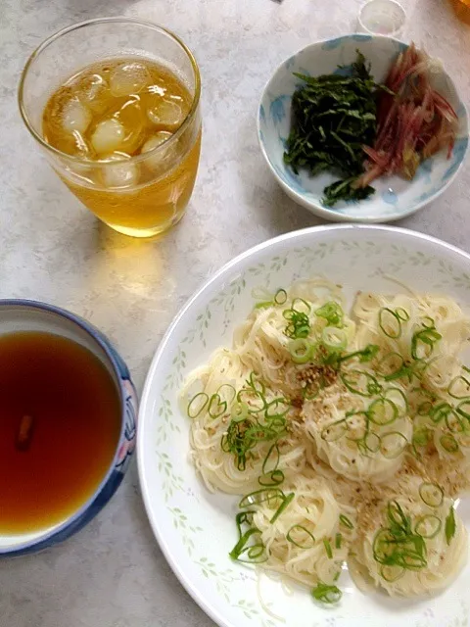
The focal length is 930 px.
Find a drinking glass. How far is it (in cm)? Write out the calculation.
Pixel: (150, 167)
Edge pixels: (81, 24), (160, 231)
Size in pixels = √((160 - 81)² + (231 - 24)²) = 222 px
Physical size ≈ 10.3 cm
Distance from the camera = focal length × physical size / size in pixels = 930 × 10.3 / 222 = 43.1 cm
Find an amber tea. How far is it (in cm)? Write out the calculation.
Pixel: (126, 142)
Edge pixels: (97, 64), (160, 230)
Size in pixels = √((160 - 97)² + (230 - 64)²) = 178 px
Physical size ≈ 8.2 cm
Distance from the camera = focal length × physical size / size in pixels = 930 × 8.2 / 178 = 42.8 cm
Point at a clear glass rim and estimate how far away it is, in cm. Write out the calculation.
Pixel: (110, 21)
Edge pixels: (18, 95), (200, 83)
Size in pixels = √((200 - 18)² + (95 - 83)²) = 182 px
Physical size ≈ 8.0 cm
Distance from the camera = focal length × physical size / size in pixels = 930 × 8.0 / 182 = 40.9 cm
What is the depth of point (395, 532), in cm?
42.4
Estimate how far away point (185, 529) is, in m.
0.425
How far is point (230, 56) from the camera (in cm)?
51.8
